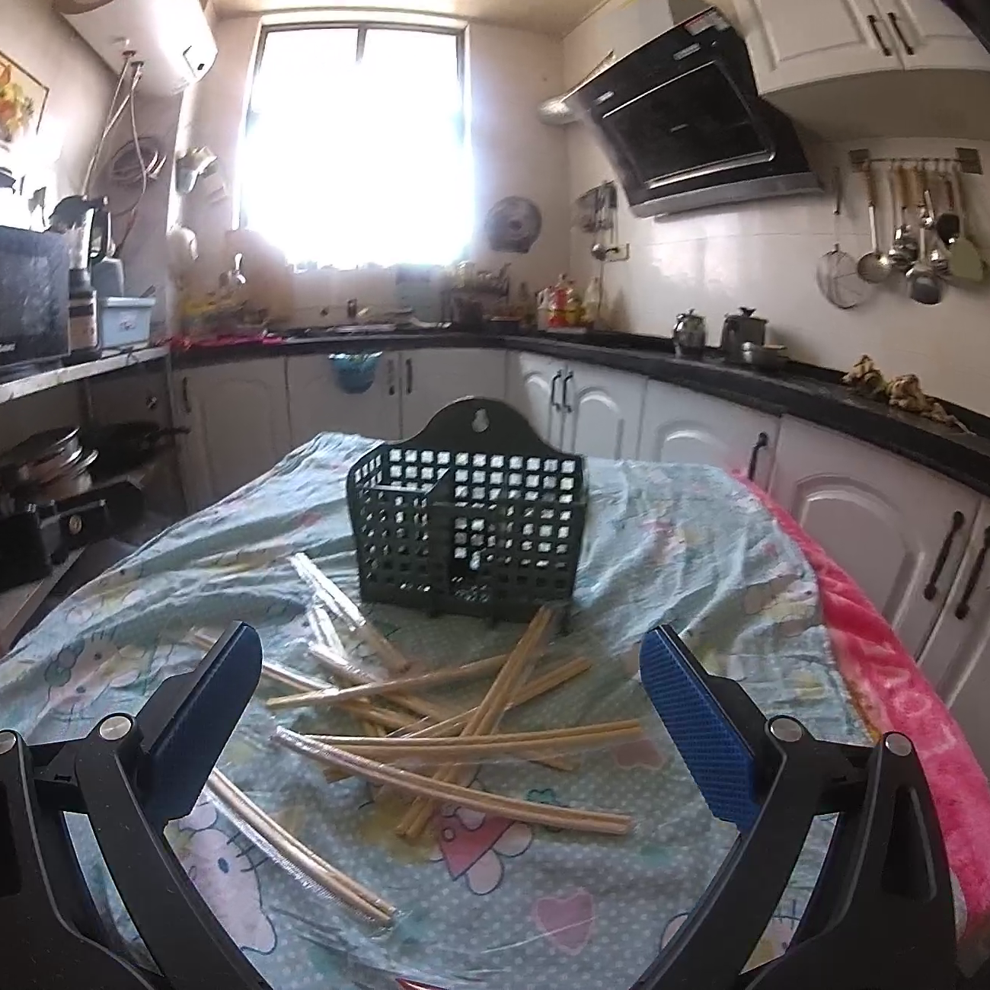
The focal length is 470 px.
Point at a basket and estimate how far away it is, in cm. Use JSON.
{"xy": [470, 513], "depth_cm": 33.0}
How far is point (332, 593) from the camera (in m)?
0.383
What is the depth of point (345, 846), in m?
0.176
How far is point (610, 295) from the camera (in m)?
1.867
